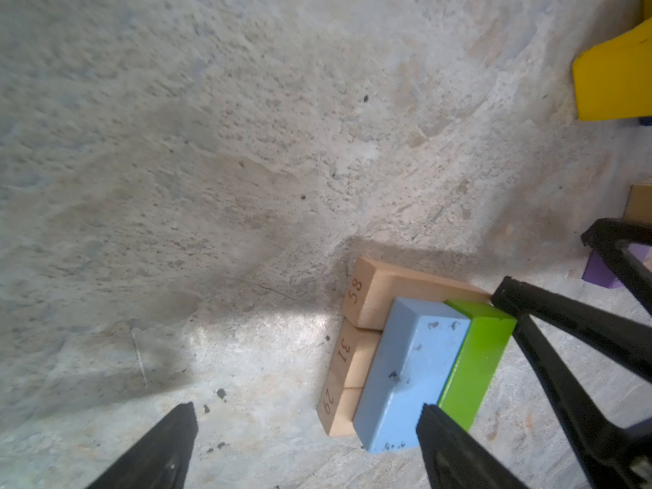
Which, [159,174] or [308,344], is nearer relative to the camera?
[159,174]

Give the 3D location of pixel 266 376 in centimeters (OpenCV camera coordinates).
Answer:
(-2.6, 5.4, 11.4)

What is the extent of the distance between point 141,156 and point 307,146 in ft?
0.17

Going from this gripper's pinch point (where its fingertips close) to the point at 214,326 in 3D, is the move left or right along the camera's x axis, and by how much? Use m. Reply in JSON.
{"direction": "left", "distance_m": 0.035}

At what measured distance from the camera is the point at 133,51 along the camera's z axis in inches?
2.84

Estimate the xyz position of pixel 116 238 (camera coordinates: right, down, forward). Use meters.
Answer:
(-0.065, -0.002, 0.080)

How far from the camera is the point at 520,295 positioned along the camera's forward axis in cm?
12.5

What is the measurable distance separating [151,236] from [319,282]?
0.207ft

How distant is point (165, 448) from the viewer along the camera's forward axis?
6.5 cm

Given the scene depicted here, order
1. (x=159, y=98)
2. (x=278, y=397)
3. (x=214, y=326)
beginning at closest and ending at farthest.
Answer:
(x=159, y=98) < (x=214, y=326) < (x=278, y=397)

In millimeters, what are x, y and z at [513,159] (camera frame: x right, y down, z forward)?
(90, -38, 140)

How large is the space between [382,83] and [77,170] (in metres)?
0.10

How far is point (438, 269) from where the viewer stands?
14.0 centimetres

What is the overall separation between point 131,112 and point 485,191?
146mm

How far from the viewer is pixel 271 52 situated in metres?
0.09

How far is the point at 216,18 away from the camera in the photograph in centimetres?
7.8

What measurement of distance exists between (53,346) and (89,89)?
2.89 inches

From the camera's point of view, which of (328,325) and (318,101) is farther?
(328,325)

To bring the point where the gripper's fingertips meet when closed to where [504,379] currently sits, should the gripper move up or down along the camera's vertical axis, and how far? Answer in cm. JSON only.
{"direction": "down", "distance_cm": 3.2}

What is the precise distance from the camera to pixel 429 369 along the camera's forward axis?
0.11 meters

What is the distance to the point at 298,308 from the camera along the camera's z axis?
0.11 m

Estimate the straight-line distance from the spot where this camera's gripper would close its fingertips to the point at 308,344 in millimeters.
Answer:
32

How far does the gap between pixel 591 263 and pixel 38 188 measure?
0.28 metres

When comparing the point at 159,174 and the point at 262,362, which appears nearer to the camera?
the point at 159,174

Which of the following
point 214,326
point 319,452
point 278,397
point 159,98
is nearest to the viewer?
point 159,98

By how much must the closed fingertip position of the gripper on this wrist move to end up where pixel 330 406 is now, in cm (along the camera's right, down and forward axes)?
(0.9, 1.3, 3.1)

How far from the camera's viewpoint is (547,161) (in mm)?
151
